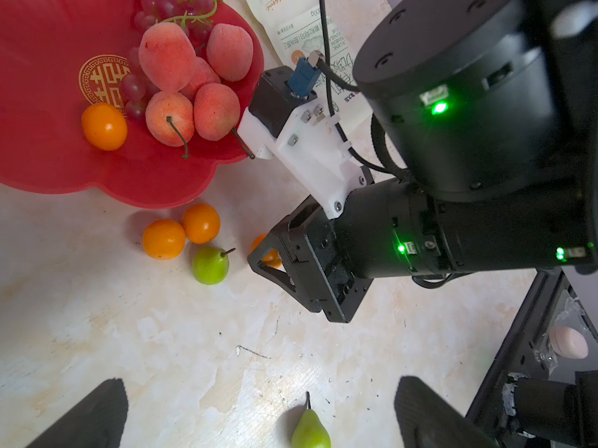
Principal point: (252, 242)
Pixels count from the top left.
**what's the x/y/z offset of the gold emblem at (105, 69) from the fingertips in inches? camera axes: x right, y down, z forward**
(-5.4, -7.5, 6.4)

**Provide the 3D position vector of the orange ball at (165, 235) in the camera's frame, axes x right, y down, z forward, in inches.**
(-2.8, 0.1, 8.6)

